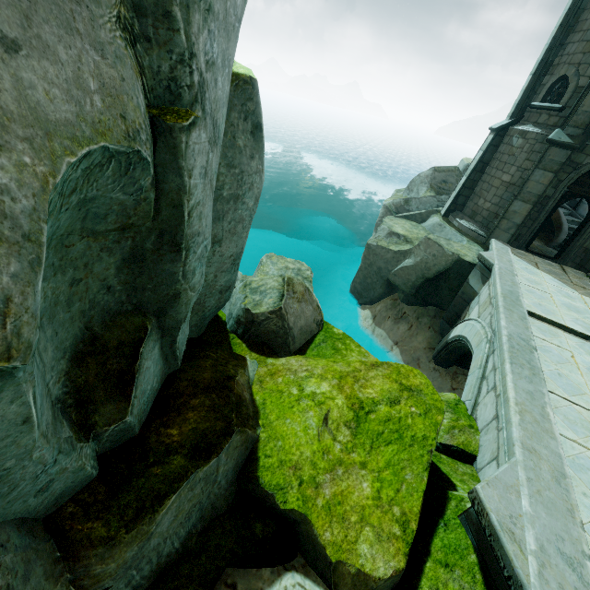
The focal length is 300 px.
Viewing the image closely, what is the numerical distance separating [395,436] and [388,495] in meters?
0.72

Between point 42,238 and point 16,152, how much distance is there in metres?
0.30

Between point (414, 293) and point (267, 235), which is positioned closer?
point (414, 293)

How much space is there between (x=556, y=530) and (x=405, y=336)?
1004cm

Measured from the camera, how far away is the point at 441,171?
18.0m

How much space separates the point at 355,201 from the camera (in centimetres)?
6600

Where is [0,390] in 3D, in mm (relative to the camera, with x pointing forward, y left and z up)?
(1215, 1213, -393)

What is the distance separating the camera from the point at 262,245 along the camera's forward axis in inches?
864

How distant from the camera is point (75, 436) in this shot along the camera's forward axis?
2291mm

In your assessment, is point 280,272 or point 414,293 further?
point 414,293

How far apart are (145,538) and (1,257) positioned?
264 centimetres

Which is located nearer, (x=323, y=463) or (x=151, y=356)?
(x=151, y=356)

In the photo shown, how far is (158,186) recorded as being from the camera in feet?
7.09

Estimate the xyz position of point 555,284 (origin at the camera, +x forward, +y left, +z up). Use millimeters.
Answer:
(9781, -8635, 352)

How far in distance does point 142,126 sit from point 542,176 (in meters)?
14.3

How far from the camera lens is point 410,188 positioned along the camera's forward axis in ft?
63.8

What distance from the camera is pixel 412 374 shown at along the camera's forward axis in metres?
4.98

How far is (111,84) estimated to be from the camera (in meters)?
1.51

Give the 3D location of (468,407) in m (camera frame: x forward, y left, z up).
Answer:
(6.23, -3.67, -2.38)

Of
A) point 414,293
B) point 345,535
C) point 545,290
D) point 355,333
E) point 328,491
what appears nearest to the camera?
point 345,535

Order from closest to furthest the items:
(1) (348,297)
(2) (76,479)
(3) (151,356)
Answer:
(2) (76,479) → (3) (151,356) → (1) (348,297)

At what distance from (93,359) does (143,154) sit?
1.81 metres

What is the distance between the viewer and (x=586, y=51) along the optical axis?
1026 cm
